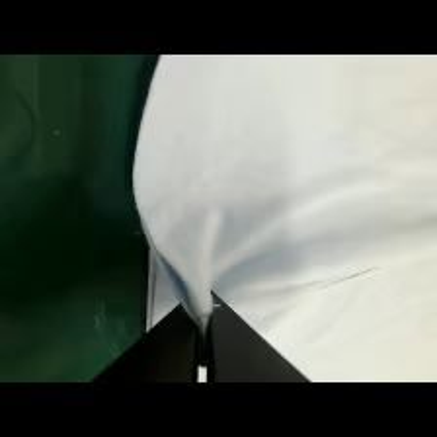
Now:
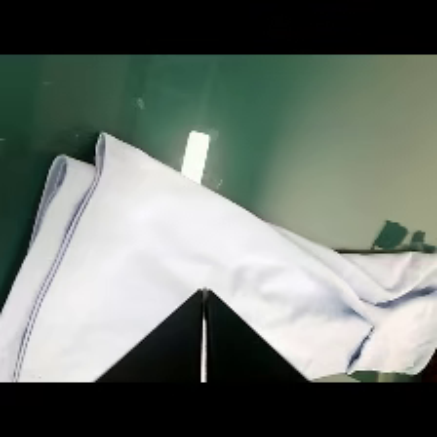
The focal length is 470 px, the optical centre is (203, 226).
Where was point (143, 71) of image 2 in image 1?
out of view
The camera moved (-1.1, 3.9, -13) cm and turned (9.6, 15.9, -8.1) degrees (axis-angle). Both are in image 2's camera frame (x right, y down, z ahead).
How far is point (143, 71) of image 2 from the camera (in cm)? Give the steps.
Match in image 1: out of view, so can't triangulate
Depth ≈ 28.4 cm
